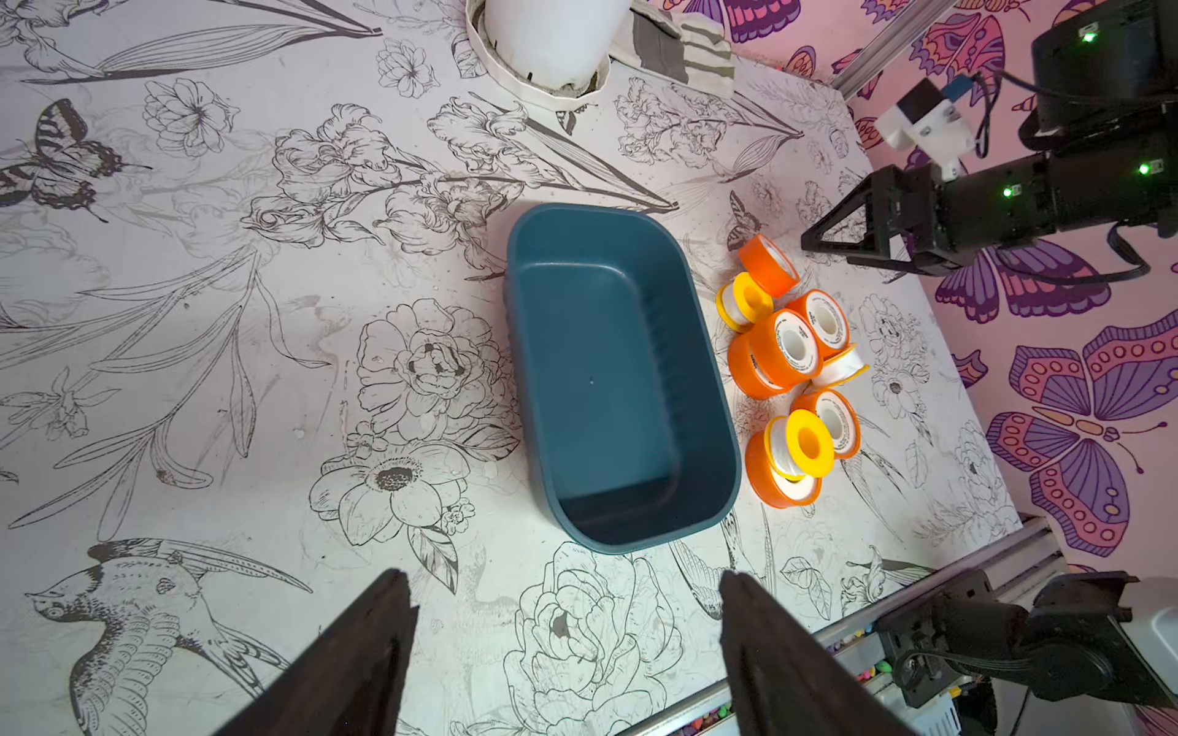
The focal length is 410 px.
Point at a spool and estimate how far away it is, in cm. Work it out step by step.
Pixel: (770, 269)
Endpoints: (748, 242), (789, 290)
Size in the image = √((789 - 748)² + (290 - 242)²) = 63 px
Actual size ≈ 6.6 cm
Distance from the camera = focal length · actual size / size in the image = 410 · 6.6 / 63 = 43.0 cm
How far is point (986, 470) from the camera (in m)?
0.552
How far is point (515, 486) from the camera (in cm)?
31.3
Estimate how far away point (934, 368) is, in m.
0.577
